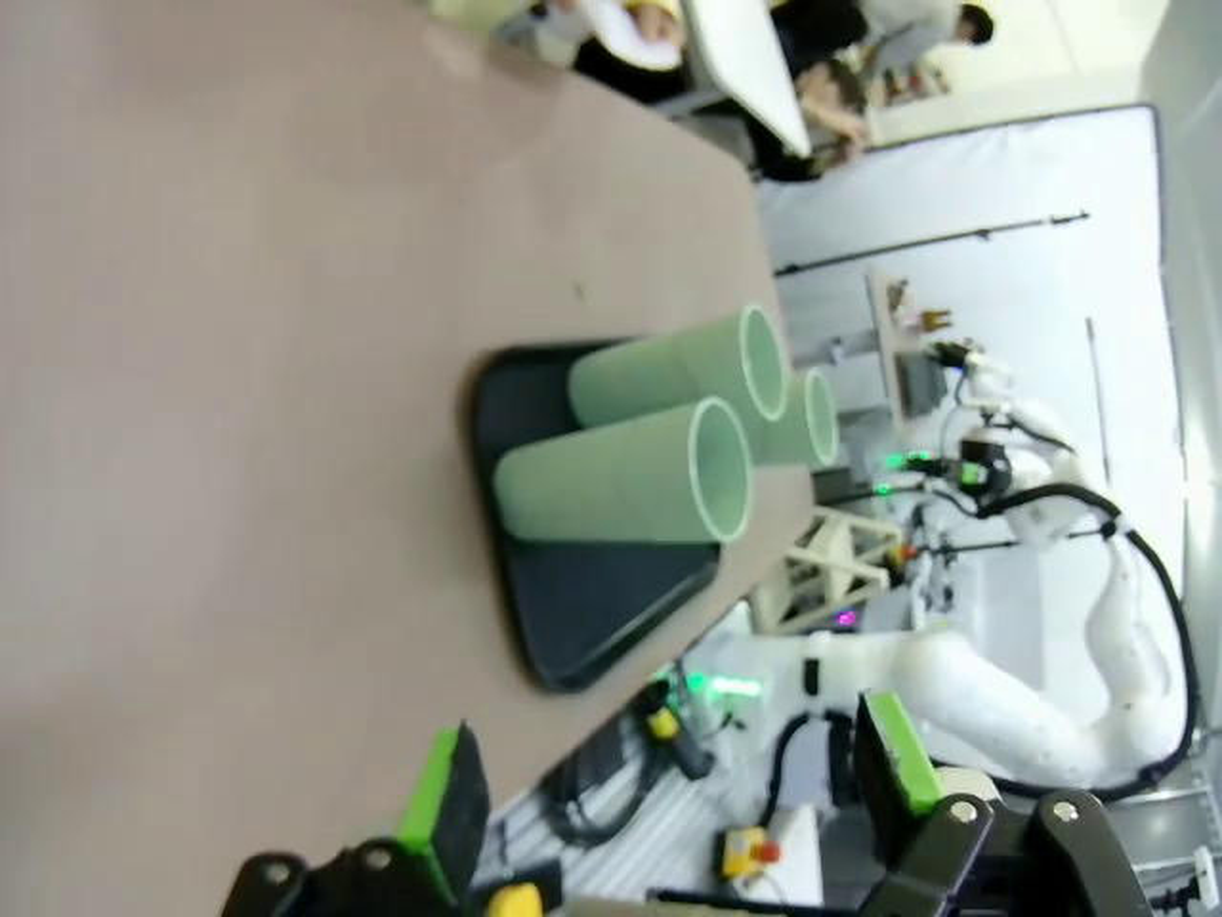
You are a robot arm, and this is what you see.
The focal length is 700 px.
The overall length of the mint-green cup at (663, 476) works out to 17.1 cm.
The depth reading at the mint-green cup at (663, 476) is 39.0 cm.
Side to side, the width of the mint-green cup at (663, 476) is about 7.2 cm.
